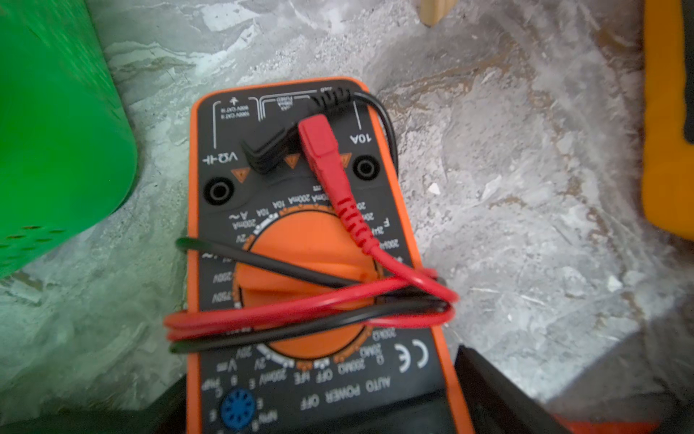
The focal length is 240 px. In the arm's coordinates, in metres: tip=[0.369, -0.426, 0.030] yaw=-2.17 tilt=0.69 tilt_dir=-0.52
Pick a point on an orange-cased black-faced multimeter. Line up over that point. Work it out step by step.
Orange-cased black-faced multimeter: at (301, 241)
Where the gripper would land: (341, 359)
Error right in the image ≈ -0.010 m
Error up in the image ≈ 0.039 m
Image right, in the arm's axes = (cos(yaw), sin(yaw)) = (cos(-2.17), sin(-2.17)) = (-0.564, -0.826)
Image up, in the arm's axes = (-sin(yaw), cos(yaw)) = (0.826, -0.564)
Move = error right × image right + error up × image up = -0.010 × (-0.564, -0.826) + 0.039 × (0.826, -0.564) = (0.038, -0.014) m
New position = tip + move = (0.369, -0.426) + (0.038, -0.014) = (0.407, -0.440) m
Length of the move = √(0.038² + (-0.014)²) = 0.040 m
Already lined up (within 0.02 m)? 0.040 ≥ 0.02, so no
